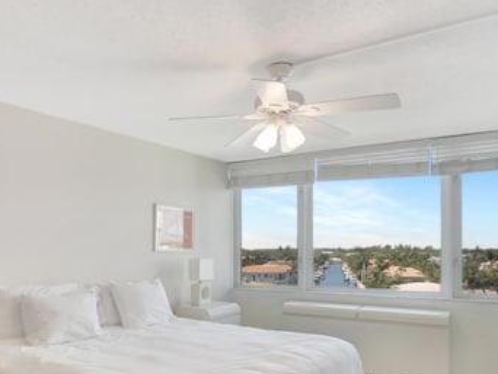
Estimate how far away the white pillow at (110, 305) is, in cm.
396.5
